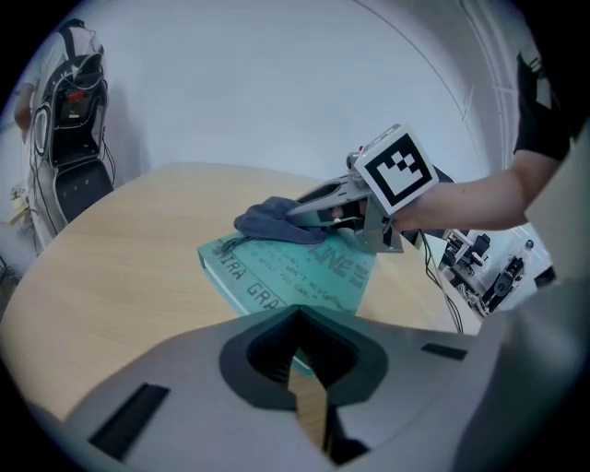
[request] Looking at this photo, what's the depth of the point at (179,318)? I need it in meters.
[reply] 0.104 m
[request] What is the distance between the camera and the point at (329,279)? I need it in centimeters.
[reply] 15.0 cm
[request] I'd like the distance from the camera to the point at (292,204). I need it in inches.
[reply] 8.7 in
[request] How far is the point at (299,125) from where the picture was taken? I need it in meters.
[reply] 0.696 m
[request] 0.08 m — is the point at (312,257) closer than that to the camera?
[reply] no
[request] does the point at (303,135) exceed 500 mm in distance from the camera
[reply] yes
